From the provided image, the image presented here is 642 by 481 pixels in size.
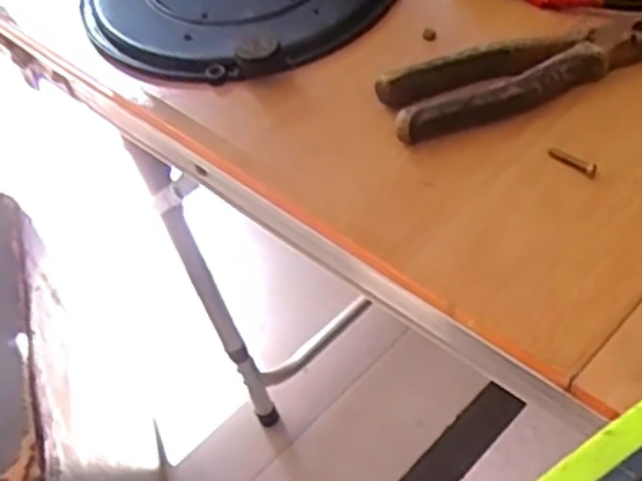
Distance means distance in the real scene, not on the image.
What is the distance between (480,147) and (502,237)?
0.189ft

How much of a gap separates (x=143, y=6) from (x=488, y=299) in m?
0.29

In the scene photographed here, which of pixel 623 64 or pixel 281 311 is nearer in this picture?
pixel 623 64

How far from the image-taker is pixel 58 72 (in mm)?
538

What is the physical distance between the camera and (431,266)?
1.157 ft

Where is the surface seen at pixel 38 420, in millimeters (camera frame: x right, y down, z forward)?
(-195, 127, 570)

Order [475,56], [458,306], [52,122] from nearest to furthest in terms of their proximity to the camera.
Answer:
1. [458,306]
2. [475,56]
3. [52,122]

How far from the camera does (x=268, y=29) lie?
0.46 m

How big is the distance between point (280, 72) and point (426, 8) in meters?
0.10

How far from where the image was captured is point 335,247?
38.2cm

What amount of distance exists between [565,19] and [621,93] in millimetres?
71

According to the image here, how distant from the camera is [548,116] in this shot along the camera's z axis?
1.310ft

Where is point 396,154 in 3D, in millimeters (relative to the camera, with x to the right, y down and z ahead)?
(39, -42, 403)

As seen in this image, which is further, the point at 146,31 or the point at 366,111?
the point at 146,31

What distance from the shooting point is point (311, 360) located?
35.95 inches

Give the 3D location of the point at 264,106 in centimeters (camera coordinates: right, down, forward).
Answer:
(-2.9, -7.2, 45.0)

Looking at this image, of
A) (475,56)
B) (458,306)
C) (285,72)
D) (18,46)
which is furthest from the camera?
(18,46)

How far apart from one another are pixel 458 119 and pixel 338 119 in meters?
0.07

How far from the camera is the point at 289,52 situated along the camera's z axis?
1.493 feet

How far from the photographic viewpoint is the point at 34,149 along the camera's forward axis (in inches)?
48.22

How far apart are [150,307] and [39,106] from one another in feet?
1.07

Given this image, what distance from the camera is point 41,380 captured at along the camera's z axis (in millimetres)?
615

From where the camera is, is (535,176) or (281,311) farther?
(281,311)
